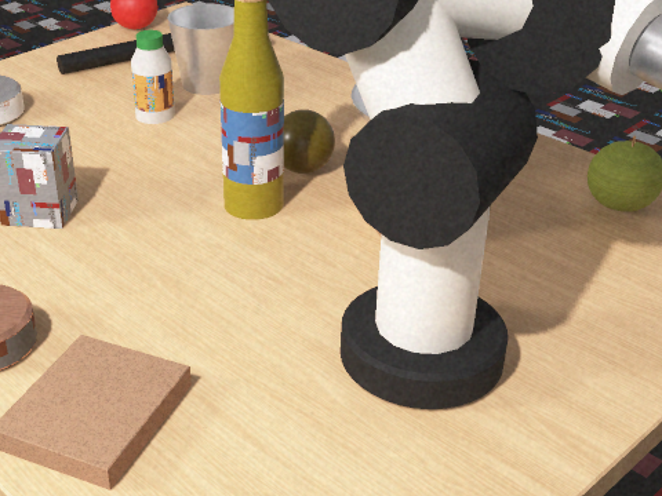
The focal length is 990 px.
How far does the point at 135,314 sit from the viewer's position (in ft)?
2.756

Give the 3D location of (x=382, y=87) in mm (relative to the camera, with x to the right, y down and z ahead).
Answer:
(33, -105, 658)

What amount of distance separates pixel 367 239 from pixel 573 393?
0.260m

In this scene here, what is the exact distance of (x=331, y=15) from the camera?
63.2 cm

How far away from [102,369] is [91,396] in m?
0.030

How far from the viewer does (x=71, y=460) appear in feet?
2.198

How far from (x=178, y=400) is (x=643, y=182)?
1.626 feet

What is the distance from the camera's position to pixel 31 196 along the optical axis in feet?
3.061

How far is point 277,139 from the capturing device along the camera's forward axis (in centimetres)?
94.4

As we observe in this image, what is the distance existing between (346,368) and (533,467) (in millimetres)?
159

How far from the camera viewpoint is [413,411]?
29.59 inches

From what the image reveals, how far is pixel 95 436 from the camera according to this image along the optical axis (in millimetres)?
686

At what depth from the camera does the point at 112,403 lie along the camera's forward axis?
2.346ft

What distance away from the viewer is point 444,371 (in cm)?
73.8

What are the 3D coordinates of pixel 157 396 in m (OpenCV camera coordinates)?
(-0.128, 0.110, 0.723)

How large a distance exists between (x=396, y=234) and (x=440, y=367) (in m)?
0.116

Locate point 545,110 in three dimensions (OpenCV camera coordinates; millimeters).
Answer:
(562, -361, 2689)
